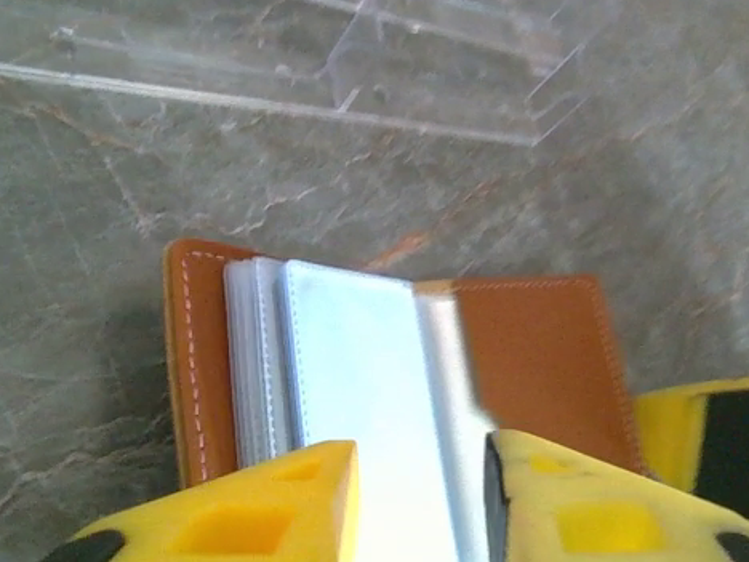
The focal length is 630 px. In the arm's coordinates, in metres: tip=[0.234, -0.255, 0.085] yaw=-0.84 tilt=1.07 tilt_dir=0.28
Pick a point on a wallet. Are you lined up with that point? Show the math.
Wallet: pixel (538, 337)
Spot straight below the gripper: (229, 495)
Offset right in the picture ≈ 0.091 m
Offset up in the picture ≈ 0.050 m
Picture right, in the arm's axes = (cos(yaw), sin(yaw)) = (cos(-0.84), sin(-0.84)) = (0.667, -0.745)
Picture up, in the arm's axes = (-sin(yaw), cos(yaw)) = (0.745, 0.667)
Move = offset right × picture right + offset up × picture up = 0.091 × (0.667, -0.745) + 0.050 × (0.745, 0.667) = (0.098, -0.034) m
New position = tip + move = (0.234, -0.255) + (0.098, -0.034) = (0.332, -0.289) m
Length of the move = √(0.098² + (-0.034)²) = 0.104 m
Lined up (within 0.02 m)? 0.104 ≥ 0.02, so no
